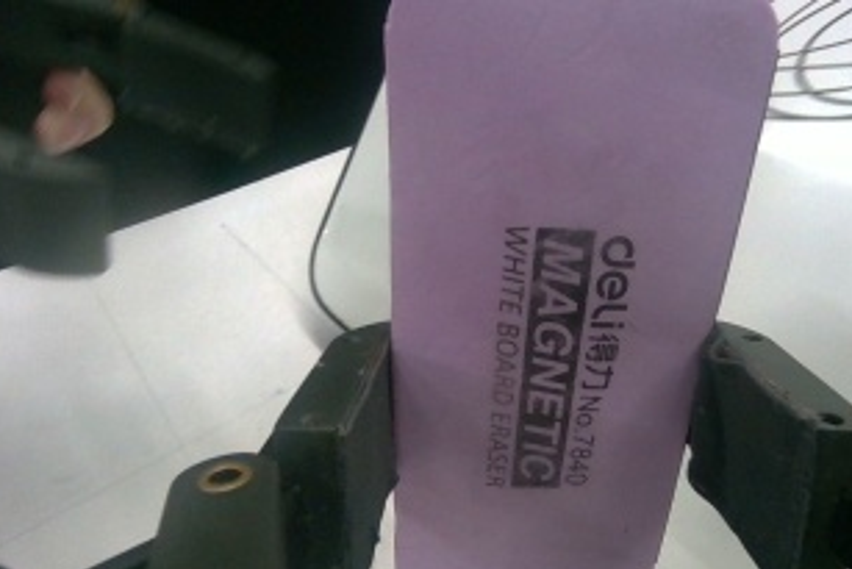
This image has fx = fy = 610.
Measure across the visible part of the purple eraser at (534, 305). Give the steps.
Actual size ≈ 4.7 cm
Opposite edges: (395, 305), (717, 305)
Apparent size = 717 - 395 = 322 px
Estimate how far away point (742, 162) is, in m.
0.08
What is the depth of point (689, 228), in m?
0.08
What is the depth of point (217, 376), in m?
0.32
